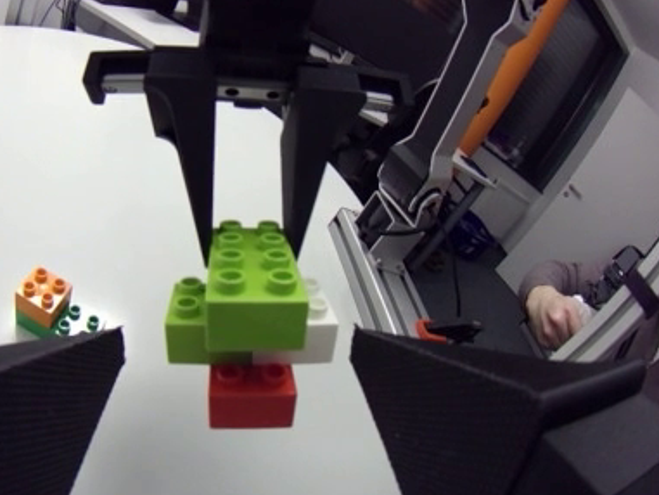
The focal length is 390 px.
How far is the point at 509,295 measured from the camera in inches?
120.52

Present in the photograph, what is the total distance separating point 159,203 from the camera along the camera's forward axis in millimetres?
409

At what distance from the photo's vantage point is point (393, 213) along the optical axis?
49.2 cm

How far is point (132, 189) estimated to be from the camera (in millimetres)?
396

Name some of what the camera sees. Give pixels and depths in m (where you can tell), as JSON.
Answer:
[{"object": "red brick", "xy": [253, 393]}, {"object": "white brick", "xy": [317, 329], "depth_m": 0.138}]

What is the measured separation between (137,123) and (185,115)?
44.3 cm

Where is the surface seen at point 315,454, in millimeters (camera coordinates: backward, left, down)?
(-294, 3, 170)

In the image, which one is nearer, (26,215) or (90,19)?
(26,215)

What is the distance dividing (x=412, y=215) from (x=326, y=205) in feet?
0.61

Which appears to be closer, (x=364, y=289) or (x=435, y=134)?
(x=435, y=134)

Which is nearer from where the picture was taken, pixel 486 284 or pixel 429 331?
pixel 429 331

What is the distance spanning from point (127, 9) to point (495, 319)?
106.47 inches

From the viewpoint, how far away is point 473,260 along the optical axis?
302.9 centimetres

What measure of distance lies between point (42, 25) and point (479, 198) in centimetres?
325.4

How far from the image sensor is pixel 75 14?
3.102ft

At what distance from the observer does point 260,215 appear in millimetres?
501

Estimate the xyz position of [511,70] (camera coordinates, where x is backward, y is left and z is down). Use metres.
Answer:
(-2.022, -1.154, -1.016)

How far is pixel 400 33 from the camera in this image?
1.77m
